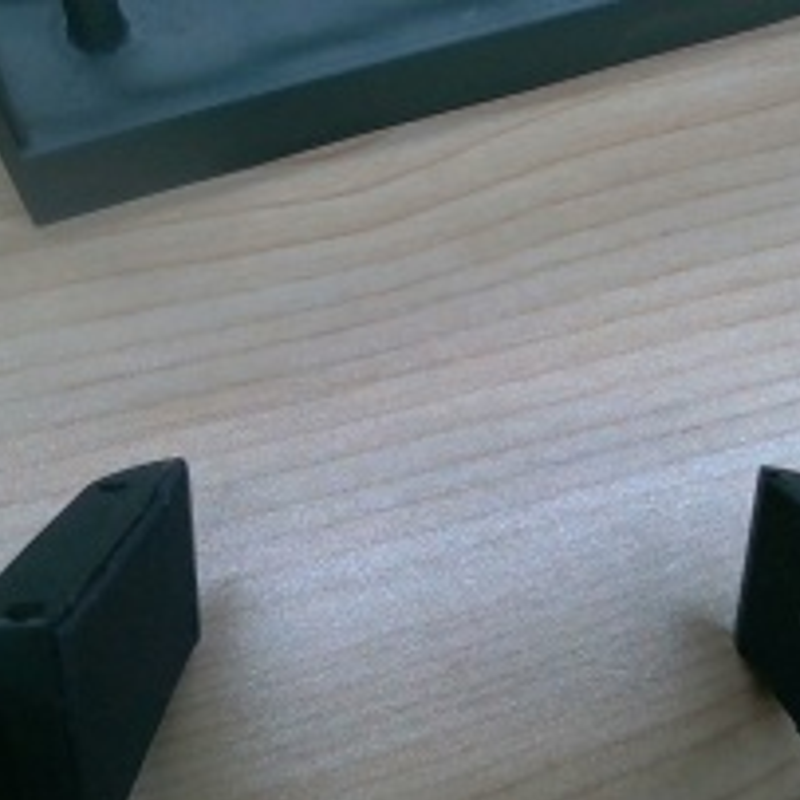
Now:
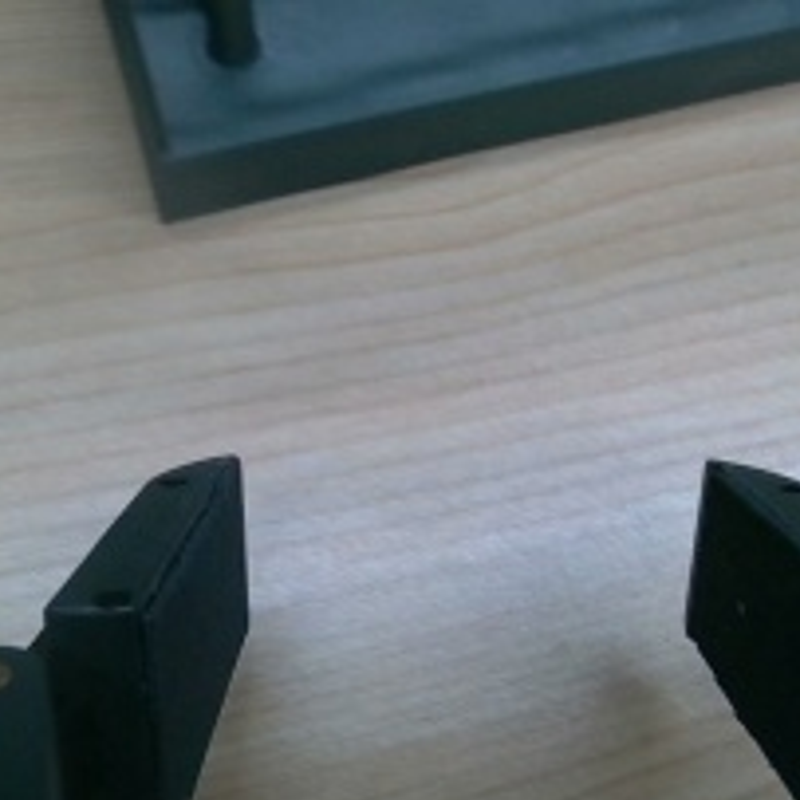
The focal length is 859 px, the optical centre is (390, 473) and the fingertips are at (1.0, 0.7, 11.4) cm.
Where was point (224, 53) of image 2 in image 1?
[85, 37]
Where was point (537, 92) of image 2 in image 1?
[437, 61]
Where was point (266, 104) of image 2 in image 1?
[141, 89]
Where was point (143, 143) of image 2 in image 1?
out of view
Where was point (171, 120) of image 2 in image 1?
[30, 114]
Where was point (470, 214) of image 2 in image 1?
[369, 197]
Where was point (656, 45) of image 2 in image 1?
[565, 3]
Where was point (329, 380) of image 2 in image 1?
[209, 384]
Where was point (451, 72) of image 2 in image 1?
[344, 43]
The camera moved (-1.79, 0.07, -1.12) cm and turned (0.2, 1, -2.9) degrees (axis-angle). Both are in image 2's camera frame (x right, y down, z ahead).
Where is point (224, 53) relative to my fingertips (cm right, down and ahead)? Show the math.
Same point in image 1: (85, 37)
Lens distortion: small
Without the rotation = (85, 37) rotated by (-0.2, -1, 2.9) degrees = (91, 23)
Disparity in x = 91 - 224 = -133 px
Pixels from centre = 91 - 390 = -299 px
Depth = (focal length × move right - pixels from centre × move ahead) / disparity = (859 × (-1.79) - (-299) × (-1.12)) / (-133) = (-1537.61 - 334.88) / (-133) = -1872.49 / (-133) = 14.1 cm
Right of the camera = (x - centre x) × depth / focal length = (224 - 390) × 14.1 / 859 = -2.7 cm
Down from the camera = (y - centre y) × depth / focal length = (53 - 473) × 14.1 / 859 = -6.9 cm
Offset = (right, down, depth) - fingertips = (-2.7, -6.9, 14.1) - (1.0, 0.7, 11.4) = (-3.7, -7.6, 2.7) cm
Between the fingers? no
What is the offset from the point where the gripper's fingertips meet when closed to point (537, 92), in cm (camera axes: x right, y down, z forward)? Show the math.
Same point in image 1: (437, 61)
Lens distortion: small
Without the rotation = (437, 61) rotated by (-0.2, -1, 2.9) degrees = (443, 68)
Disparity in x = 443 - 537 = -94 px
Pixels from centre = 443 - 390 = 53 px
Depth = (focal length × move right - pixels from centre × move ahead) / disparity = (859 × (-1.79) - 53 × (-1.12)) / (-94) = (-1537.61 - (-59.36)) / (-94) = -1478.25 / (-94) = 15.7 cm
Right of the camera = (x - centre x) × depth / focal length = (537 - 390) × 15.7 / 859 = 2.7 cm
Down from the camera = (y - centre y) × depth / focal length = (92 - 473) × 15.7 / 859 = -7.0 cm
Offset = (right, down, depth) - fingertips = (2.7, -7.0, 15.7) - (1.0, 0.7, 11.4) = (1.7, -7.7, 4.3) cm
Between the fingers? no
